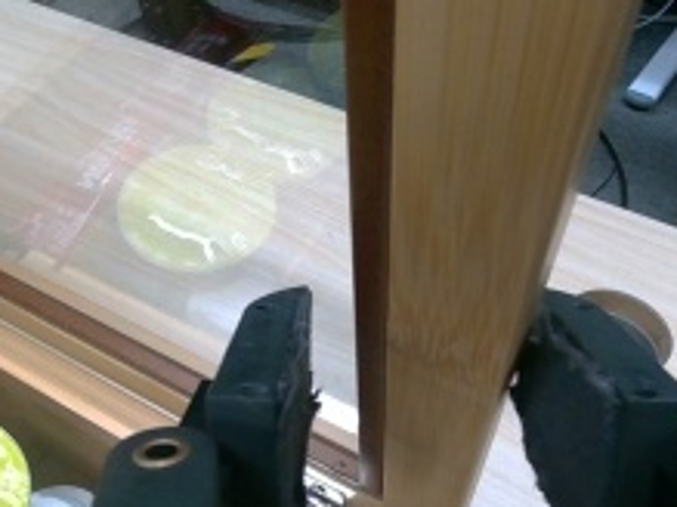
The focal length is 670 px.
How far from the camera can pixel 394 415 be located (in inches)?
4.09

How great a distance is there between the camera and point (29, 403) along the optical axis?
201 mm

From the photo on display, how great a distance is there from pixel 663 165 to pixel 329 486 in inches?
55.77

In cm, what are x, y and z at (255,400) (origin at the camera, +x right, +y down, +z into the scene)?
(-0.8, 1.5, 6.7)

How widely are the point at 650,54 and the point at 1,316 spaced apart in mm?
1780

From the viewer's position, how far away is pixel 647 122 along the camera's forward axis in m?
1.495

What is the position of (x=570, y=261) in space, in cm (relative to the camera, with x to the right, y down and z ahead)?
(11.6, 0.4, 33.3)

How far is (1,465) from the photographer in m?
0.177

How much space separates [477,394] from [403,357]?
0.039ft

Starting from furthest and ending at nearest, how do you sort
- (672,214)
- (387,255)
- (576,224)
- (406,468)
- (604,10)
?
1. (672,214)
2. (576,224)
3. (406,468)
4. (387,255)
5. (604,10)

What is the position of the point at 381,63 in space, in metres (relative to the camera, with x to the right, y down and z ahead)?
(0.004, -0.017, 0.063)

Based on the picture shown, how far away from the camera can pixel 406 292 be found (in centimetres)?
8.3

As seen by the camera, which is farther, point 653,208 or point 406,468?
point 653,208

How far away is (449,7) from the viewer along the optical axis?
2.24 inches

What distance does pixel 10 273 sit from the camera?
0.212 metres

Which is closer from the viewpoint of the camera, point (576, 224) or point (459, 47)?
point (459, 47)

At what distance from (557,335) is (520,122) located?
35 millimetres

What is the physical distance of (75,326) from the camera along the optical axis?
0.645 feet

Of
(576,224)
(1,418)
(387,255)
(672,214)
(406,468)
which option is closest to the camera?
(387,255)

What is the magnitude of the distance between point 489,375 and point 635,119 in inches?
62.38

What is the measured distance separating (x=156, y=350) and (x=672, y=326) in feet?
0.775

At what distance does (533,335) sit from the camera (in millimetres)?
89

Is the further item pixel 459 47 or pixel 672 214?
pixel 672 214
